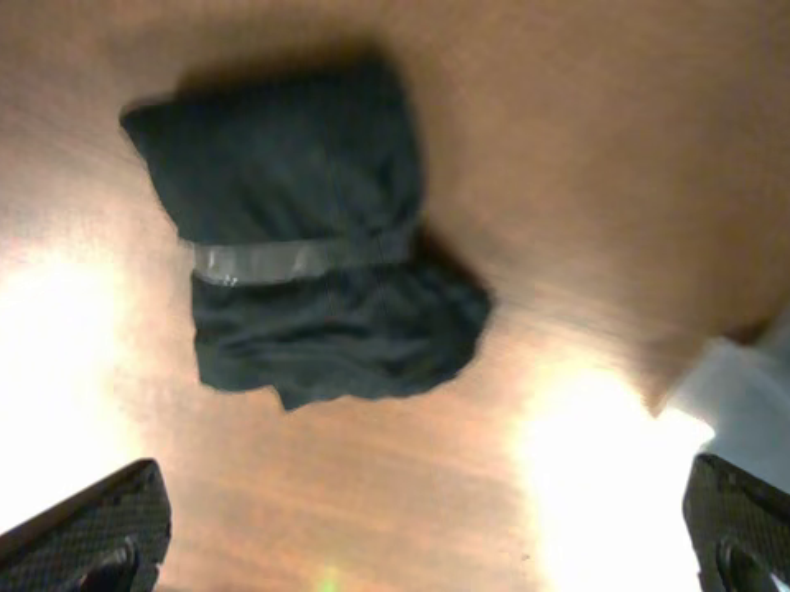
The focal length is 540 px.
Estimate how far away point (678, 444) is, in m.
0.312
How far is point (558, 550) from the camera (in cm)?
35.5
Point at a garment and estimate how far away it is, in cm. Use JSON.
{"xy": [343, 314], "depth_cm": 23.7}
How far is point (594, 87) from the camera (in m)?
0.232
